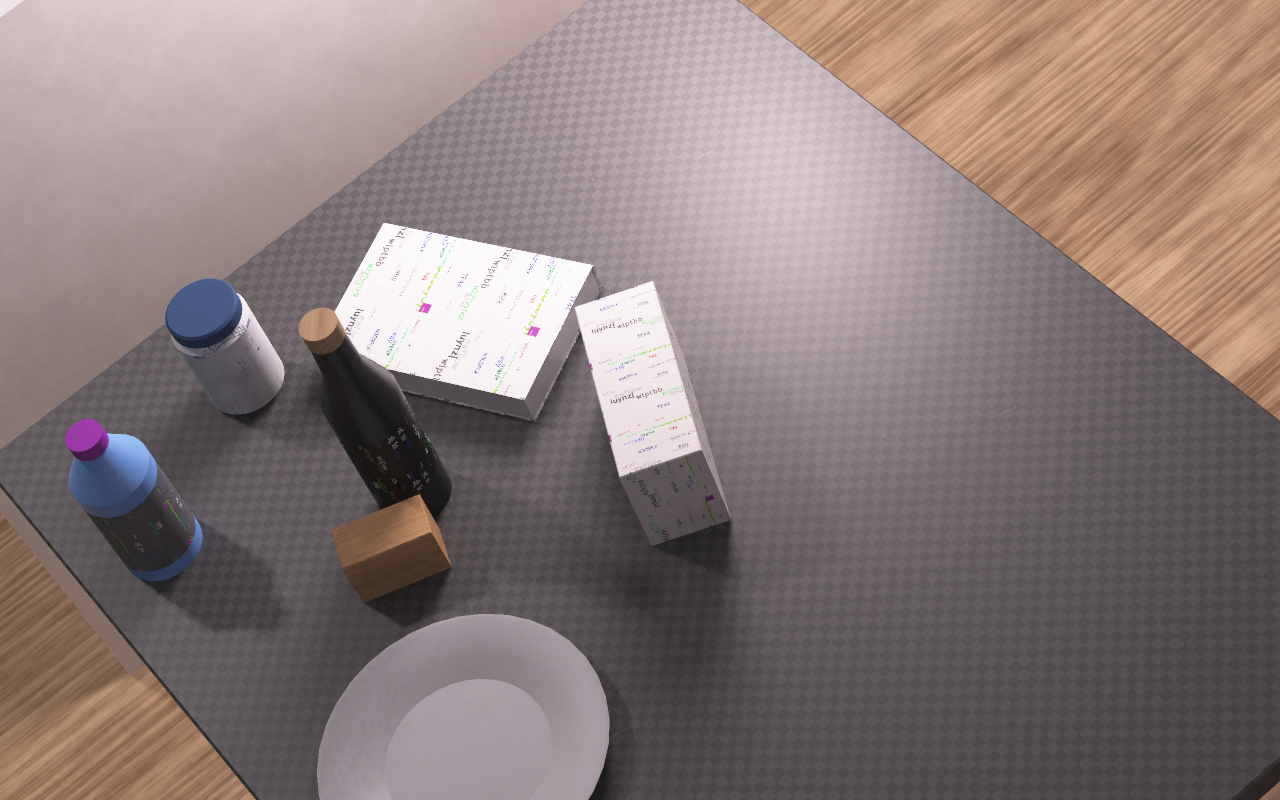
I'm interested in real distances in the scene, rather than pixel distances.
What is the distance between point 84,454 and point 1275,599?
2.914ft

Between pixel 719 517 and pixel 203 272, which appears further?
pixel 203 272

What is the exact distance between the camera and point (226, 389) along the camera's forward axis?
7.809 feet

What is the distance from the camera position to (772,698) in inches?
84.17

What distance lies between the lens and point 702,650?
7.140 feet

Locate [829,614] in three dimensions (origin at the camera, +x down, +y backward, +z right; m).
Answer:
(0.158, -2.166, 0.140)

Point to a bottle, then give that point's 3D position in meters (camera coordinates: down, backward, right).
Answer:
[373,419], at (0.015, -2.196, -0.199)

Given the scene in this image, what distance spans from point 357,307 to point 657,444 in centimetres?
35.8

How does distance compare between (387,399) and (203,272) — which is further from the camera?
(203,272)

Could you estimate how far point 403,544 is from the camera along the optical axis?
7.335ft

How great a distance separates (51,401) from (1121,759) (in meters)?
1.214

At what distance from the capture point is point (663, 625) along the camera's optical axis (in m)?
2.197

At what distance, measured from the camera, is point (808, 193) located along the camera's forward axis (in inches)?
94.43

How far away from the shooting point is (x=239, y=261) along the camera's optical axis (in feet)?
9.402

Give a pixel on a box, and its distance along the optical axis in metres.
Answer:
(651,414), 2.188 metres

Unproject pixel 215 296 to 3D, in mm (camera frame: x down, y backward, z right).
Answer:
(-83, -2349, -339)

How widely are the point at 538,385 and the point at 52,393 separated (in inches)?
26.79

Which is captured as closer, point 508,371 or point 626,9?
point 508,371

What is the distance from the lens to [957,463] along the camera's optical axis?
2.213 m
